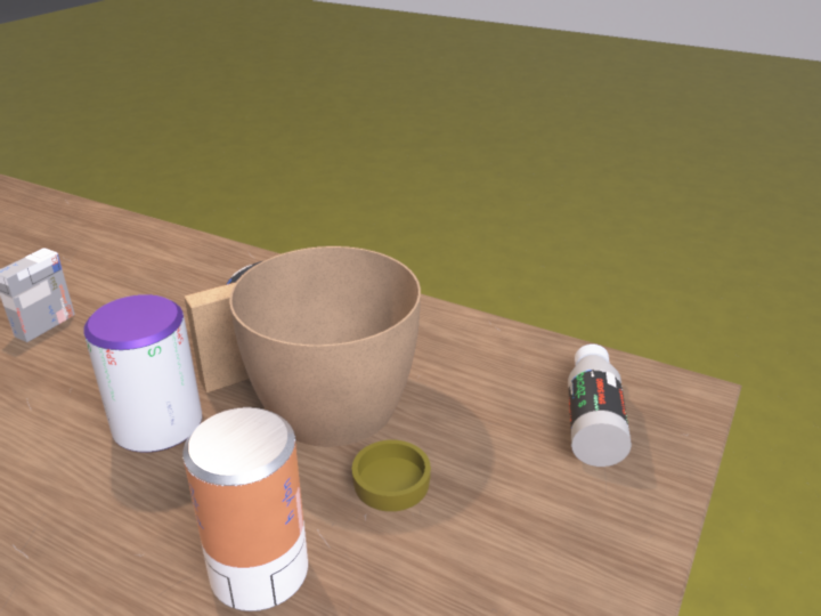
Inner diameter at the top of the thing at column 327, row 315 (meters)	0.15
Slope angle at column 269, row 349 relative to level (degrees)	89
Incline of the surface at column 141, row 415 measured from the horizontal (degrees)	90
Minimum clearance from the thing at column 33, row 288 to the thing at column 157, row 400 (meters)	0.16
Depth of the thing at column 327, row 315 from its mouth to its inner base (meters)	0.11
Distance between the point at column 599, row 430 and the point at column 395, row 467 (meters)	0.16
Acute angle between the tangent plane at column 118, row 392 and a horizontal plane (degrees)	90
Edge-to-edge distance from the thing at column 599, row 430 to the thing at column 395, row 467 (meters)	0.11
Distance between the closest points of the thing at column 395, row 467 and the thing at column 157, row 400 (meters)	0.14
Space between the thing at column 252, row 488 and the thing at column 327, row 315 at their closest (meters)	0.07
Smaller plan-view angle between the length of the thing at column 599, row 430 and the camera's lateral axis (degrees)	82
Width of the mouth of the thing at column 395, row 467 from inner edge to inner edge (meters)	0.05
